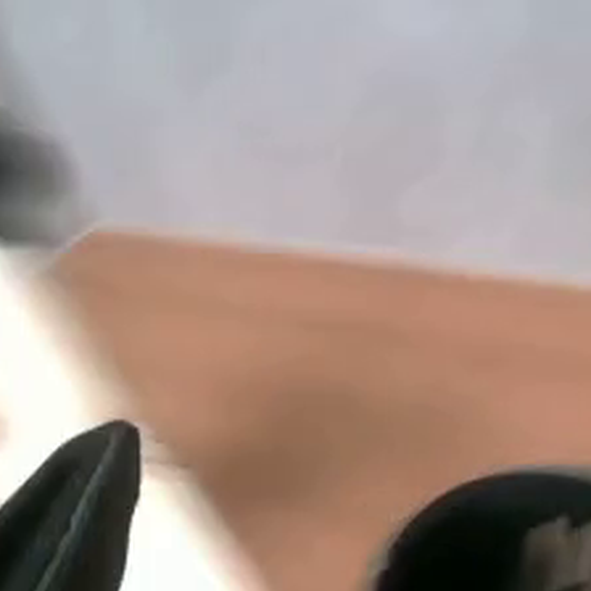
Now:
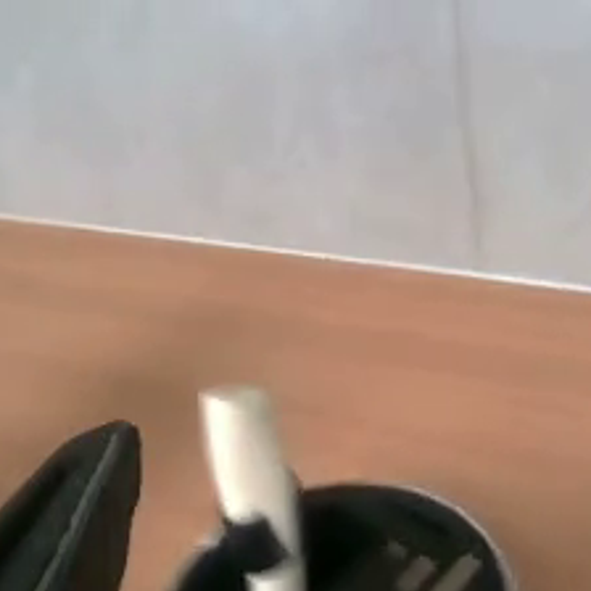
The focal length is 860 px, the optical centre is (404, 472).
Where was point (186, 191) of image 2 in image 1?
[367, 207]
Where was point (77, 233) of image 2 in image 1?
[258, 248]
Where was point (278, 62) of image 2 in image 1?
[469, 80]
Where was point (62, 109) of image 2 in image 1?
[252, 130]
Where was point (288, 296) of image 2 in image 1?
[466, 311]
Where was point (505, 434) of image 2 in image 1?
out of view
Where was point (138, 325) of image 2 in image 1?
[318, 338]
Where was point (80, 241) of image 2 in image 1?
[261, 255]
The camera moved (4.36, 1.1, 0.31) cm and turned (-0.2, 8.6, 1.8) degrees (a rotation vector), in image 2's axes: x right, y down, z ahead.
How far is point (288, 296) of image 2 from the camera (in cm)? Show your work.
Match in image 1: (466, 311)
Lens distortion: small
Corrected for the turn = (466, 311) rotated by (0.2, -8.6, -1.8) degrees = (332, 308)
Parallax in x = 332 - 288 = 44 px
Pixels from centre = 332 - 404 = -72 px
Depth = (focal length * move right - pixels from centre * move ahead) / parallax = (860 * 4.36 - (-72) * 0.31) / 44 = (3749.6 - (-22.32)) / 44 = 3771.92 / 44 = 85.7 cm
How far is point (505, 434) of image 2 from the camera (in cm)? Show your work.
Match in image 1: out of view, so can't triangulate
Depth ~ 71.2 cm
